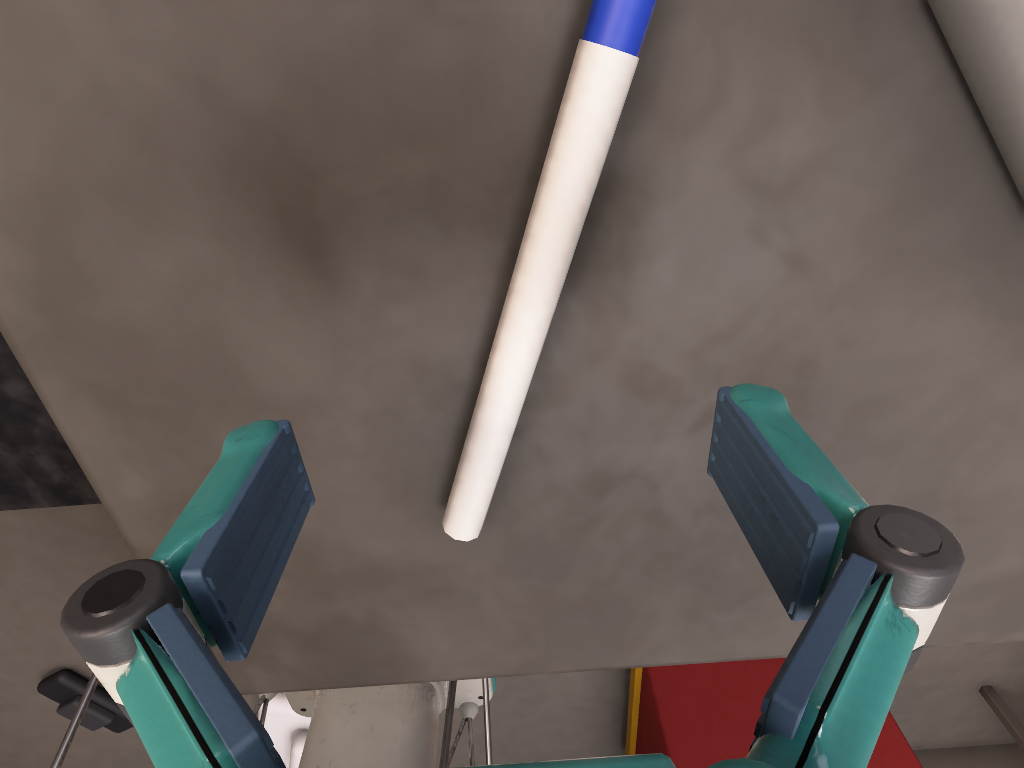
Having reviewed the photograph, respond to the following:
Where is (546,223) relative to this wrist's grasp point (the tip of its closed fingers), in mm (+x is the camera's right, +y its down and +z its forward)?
(11, -59, 24)

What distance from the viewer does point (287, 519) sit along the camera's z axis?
0.12m

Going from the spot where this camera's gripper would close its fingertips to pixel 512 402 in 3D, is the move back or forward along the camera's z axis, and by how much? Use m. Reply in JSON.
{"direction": "forward", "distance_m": 0.053}

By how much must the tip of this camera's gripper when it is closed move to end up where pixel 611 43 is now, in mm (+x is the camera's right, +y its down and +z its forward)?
(25, -96, 1)

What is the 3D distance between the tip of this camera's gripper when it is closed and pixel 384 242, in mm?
80

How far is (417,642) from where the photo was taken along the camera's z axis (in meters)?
0.28

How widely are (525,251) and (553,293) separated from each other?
0.049ft

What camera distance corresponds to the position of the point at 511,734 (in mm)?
1283

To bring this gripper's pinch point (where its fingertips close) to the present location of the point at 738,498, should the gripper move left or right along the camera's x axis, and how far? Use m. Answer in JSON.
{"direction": "right", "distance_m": 0.050}

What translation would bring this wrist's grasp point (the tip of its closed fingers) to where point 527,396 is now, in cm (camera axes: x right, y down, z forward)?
(0.7, -1.0, 7.1)

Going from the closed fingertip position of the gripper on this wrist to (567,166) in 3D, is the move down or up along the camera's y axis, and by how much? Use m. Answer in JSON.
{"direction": "up", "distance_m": 0.072}

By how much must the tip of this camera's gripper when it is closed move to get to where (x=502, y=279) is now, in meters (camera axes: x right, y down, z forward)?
(-0.002, -0.048, 0.047)

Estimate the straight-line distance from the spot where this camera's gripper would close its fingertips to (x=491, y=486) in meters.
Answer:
0.08

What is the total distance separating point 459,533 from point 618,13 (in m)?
0.17

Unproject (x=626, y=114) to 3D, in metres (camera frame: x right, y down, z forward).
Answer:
(0.032, -0.075, 0.159)

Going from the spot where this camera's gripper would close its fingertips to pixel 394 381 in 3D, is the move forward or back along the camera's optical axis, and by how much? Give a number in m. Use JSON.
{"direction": "forward", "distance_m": 0.066}

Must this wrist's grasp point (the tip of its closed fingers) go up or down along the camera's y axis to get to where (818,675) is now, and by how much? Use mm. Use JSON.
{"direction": "down", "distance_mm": 22}

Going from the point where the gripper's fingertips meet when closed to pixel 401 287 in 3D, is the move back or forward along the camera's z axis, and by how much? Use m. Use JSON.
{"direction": "forward", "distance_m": 0.048}

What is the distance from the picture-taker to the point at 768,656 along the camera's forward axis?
0.29 metres
